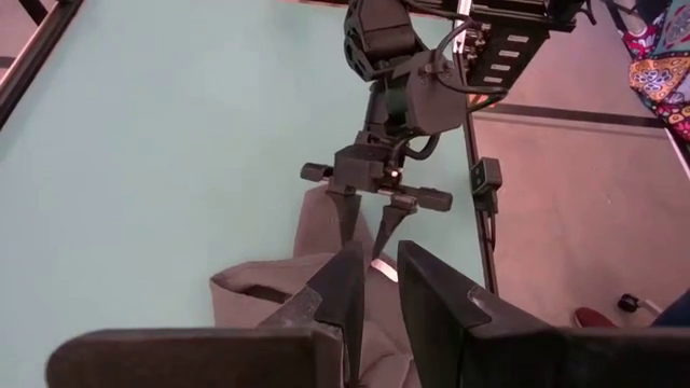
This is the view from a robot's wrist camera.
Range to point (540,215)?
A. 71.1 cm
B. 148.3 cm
B. 148.3 cm
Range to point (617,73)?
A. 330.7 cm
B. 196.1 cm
B. 196.1 cm
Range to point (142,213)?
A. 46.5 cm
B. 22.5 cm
A. 46.5 cm
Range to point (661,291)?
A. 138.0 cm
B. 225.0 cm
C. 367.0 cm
A. 138.0 cm
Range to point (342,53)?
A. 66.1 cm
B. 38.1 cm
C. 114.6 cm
A. 66.1 cm
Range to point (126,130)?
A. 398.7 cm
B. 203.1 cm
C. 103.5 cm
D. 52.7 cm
D. 52.7 cm
